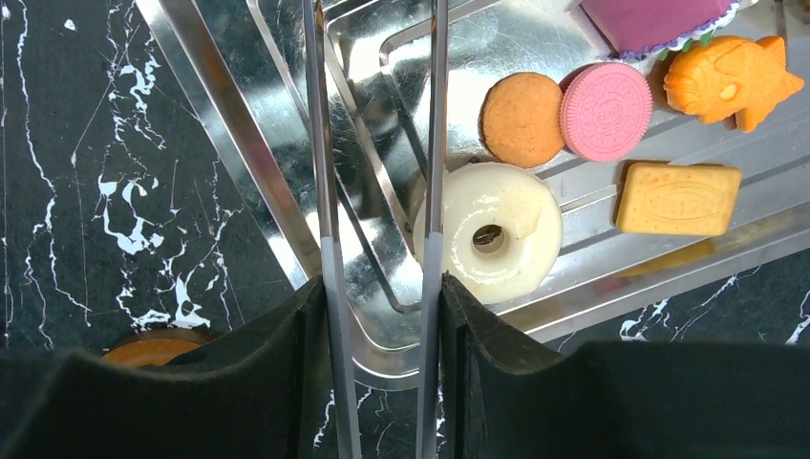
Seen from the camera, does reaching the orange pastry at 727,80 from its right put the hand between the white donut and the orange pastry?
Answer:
no
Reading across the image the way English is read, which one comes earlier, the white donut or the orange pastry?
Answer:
the white donut
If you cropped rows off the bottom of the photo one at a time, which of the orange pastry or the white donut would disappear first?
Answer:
the white donut
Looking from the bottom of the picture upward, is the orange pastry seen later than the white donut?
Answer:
yes
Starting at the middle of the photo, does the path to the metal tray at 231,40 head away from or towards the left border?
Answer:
towards
